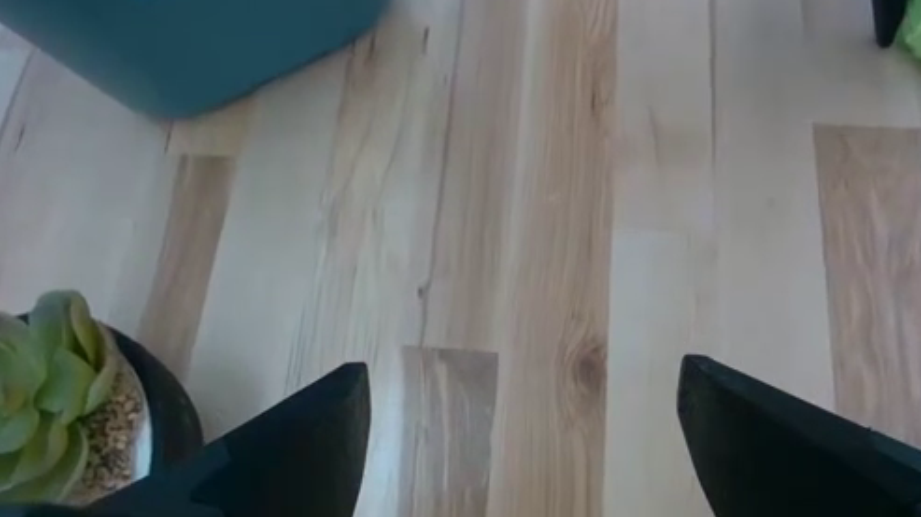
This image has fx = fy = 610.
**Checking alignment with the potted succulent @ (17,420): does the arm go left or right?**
In the photo, the potted succulent @ (17,420) is found to the left of the gripper.

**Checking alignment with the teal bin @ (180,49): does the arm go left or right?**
In the photo, the teal bin @ (180,49) is found to the left of the gripper.

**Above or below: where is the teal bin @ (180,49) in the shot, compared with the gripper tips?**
In the shot, the teal bin @ (180,49) is above the gripper tips.

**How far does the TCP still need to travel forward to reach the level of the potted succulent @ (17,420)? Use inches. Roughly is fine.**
To be level with the potted succulent @ (17,420), the gripper must still advance 2 in.

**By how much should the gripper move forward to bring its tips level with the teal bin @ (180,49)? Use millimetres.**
Counting only the direction the gripper points, the teal bin @ (180,49) is ahead of the jaw tips by 168 mm.

